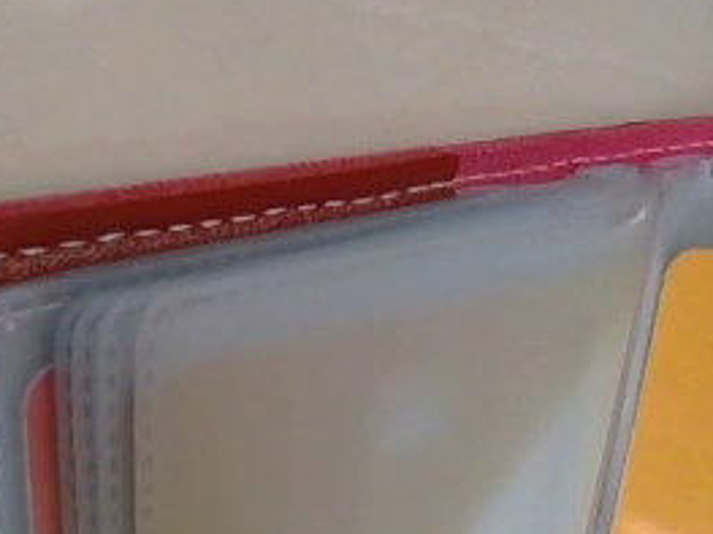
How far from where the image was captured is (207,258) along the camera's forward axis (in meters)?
0.078

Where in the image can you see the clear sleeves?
[353, 505]

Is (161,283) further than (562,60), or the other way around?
(562,60)

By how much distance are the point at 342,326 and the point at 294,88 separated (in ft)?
0.063

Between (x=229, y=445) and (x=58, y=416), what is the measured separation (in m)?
0.014

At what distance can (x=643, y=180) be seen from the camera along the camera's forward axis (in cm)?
11.1

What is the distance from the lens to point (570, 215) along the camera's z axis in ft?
0.325

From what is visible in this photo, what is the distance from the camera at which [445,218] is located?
9.2 cm

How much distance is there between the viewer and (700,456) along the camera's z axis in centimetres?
12.2

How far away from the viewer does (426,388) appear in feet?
0.301

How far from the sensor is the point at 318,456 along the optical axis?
3.35 inches

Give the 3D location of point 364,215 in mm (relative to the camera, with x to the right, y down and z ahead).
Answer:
(0, -4, 89)

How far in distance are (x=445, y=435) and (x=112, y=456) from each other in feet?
0.112

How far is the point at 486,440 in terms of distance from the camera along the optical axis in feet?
0.325

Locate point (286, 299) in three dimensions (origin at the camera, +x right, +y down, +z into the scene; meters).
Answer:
(-0.005, 0.002, 0.079)

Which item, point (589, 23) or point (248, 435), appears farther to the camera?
point (589, 23)
